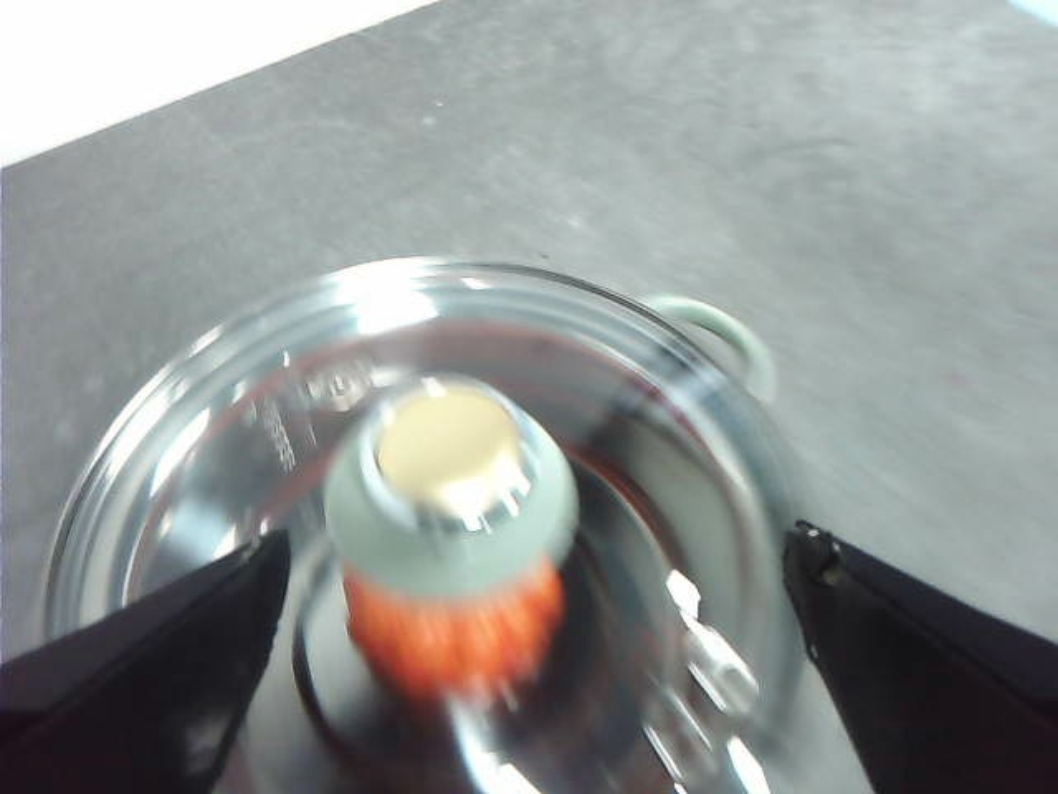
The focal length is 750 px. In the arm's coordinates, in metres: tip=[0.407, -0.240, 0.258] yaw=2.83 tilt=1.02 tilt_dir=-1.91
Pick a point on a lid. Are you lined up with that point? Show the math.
Lid: at (663, 679)
Spot straight below the gripper: (521, 781)
Gap right in the picture ~ 0.054 m
Gap up in the picture ~ 0.031 m
Picture right, in the arm's axes = (cos(yaw), sin(yaw)) = (cos(2.83), sin(2.83)) = (-0.952, 0.307)
Picture up, in the arm's axes = (-sin(yaw), cos(yaw)) = (-0.307, -0.952)
Move = gap right * picture right + gap up * picture up = 0.054 * (-0.952, 0.307) + 0.031 * (-0.307, -0.952) = (-0.061, -0.013) m
Target = tip + move = (0.407, -0.240) + (-0.061, -0.013) = (0.346, -0.253) m
Distance to move = sqrt((-0.061)**2 + (-0.013)**2) = 0.062 m
Lined up (within 0.02 m)? 0.062 >= 0.02, so no
